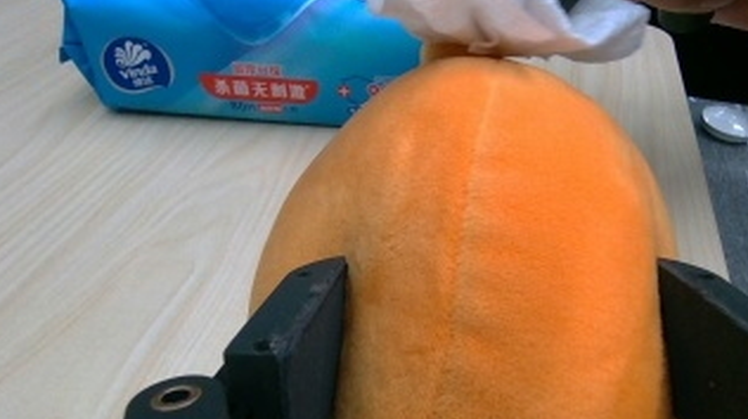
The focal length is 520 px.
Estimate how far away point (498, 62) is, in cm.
10.9
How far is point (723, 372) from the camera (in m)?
0.08
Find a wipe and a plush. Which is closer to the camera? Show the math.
Wipe: pixel (498, 15), depth ~ 10.8 cm
Plush: pixel (479, 190), depth ~ 8.5 cm
Compare the depths: 8.5 < 10.8
Closer: plush
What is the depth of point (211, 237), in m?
0.23
